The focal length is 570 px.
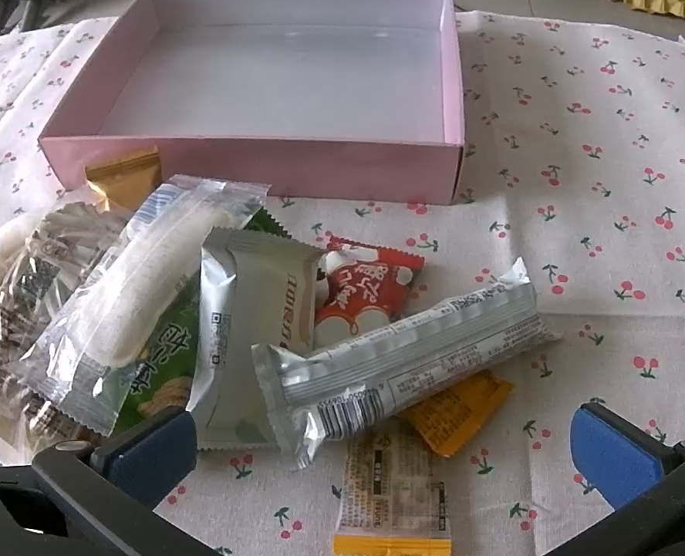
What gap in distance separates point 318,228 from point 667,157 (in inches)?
9.24

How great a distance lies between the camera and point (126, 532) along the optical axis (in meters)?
0.067

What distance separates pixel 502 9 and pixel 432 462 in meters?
1.061

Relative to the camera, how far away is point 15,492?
0.078 metres

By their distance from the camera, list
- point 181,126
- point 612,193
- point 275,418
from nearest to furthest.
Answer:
point 275,418 < point 612,193 < point 181,126

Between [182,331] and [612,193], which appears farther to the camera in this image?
[612,193]

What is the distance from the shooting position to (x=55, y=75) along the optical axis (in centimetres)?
43.4

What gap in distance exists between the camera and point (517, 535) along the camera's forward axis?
0.215 m

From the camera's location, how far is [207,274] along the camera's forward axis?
219 mm

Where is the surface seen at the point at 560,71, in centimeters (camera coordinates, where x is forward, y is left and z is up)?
(39.8, -16.5, 15.9)

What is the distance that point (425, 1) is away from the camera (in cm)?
41.1

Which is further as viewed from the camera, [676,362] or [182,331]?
[676,362]

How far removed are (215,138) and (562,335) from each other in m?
0.206

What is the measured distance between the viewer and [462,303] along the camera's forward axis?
24.0 centimetres

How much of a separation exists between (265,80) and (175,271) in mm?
228

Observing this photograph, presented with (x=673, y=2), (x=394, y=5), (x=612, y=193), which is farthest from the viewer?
(x=673, y=2)

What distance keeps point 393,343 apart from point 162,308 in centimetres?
9.0

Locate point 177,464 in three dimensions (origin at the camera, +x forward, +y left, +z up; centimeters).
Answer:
(11.6, 3.6, -4.0)

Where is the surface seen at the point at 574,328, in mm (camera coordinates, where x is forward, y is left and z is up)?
(270, -115, -25)

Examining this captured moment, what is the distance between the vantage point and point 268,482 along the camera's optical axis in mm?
237

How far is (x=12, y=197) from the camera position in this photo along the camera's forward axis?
0.350 m

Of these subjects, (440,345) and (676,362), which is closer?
(440,345)

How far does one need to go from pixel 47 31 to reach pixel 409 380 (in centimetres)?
50.9
